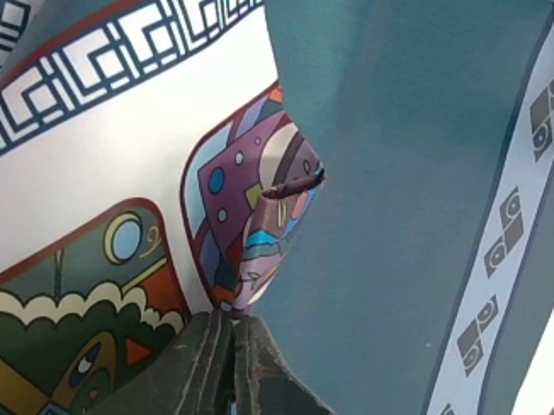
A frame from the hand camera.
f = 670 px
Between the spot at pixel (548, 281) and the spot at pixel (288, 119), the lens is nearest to the spot at pixel (288, 119).
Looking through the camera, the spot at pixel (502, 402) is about 35 centimetres away.
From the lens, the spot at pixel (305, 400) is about 9 centimetres away.
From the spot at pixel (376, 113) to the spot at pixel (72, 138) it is 11 centimetres.
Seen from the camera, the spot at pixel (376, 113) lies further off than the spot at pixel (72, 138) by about 9 centimetres.
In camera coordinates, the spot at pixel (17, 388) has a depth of 13 centimetres.
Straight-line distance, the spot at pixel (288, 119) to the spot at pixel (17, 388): 8 centimetres.
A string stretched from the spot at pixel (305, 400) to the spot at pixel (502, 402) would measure 30 centimetres.
